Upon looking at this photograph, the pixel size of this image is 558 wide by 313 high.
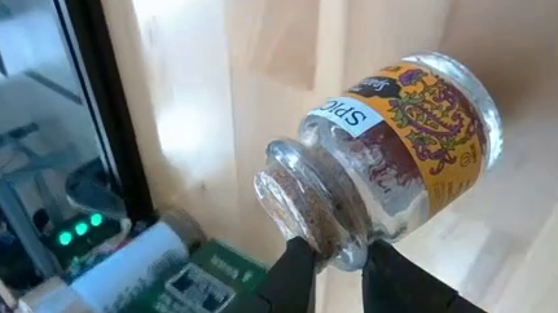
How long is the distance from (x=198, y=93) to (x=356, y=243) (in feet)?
0.48

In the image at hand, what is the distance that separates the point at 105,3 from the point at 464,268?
22.7 cm

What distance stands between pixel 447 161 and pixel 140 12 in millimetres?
178

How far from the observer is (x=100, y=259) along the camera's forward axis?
27.1cm

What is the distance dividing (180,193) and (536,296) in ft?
0.72

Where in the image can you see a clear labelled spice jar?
[398, 158]

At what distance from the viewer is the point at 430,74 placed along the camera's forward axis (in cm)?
11.6

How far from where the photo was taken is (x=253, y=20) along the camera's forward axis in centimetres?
17.5

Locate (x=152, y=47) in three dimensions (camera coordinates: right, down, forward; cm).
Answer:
(-6.7, -5.8, 22.9)

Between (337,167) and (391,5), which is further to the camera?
(391,5)

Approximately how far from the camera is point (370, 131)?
106 millimetres

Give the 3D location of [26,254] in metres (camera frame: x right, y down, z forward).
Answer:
(-1.854, 0.719, 3.058)

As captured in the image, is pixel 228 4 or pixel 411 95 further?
pixel 228 4

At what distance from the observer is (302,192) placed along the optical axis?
10.3 cm

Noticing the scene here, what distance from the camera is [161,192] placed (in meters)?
0.31

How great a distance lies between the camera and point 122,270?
0.864 ft

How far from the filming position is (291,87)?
179 millimetres

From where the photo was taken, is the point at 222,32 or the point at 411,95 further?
the point at 222,32
